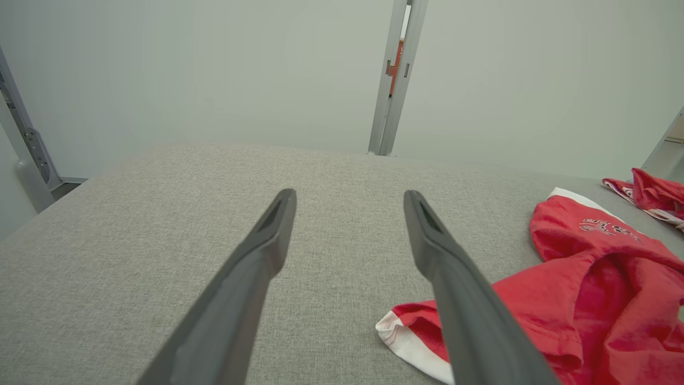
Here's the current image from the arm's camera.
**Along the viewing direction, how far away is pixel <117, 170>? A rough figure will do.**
14 in

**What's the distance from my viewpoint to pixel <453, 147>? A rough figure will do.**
32 in

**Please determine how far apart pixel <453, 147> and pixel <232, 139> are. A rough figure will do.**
27 in

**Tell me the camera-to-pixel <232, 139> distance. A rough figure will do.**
30 in

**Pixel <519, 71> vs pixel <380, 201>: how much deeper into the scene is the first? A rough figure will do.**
15 in

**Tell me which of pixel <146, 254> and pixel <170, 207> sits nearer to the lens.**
pixel <146, 254>

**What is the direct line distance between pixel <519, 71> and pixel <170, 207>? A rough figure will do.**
34 in

